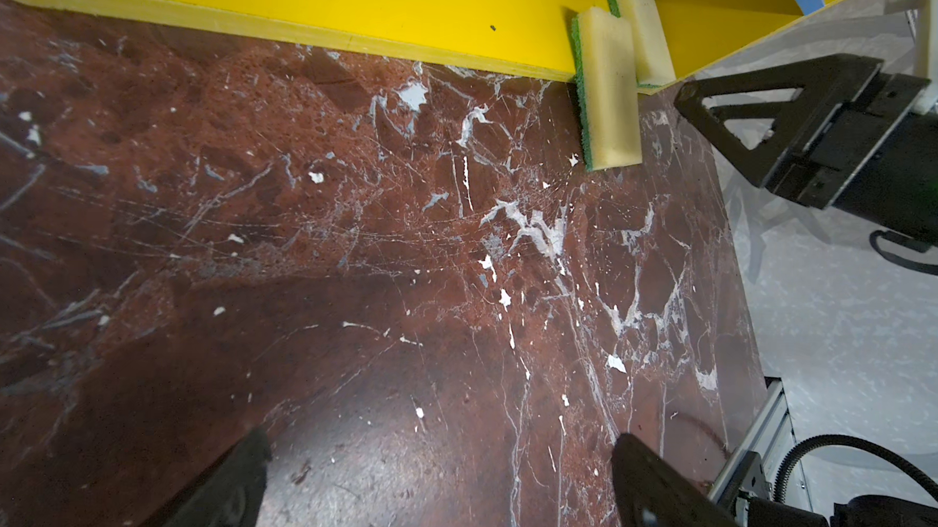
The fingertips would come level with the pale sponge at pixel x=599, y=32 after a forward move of 26.2 cm.
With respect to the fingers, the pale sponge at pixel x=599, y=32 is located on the right.
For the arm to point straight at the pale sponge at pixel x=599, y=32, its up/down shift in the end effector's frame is 10.8 cm up.
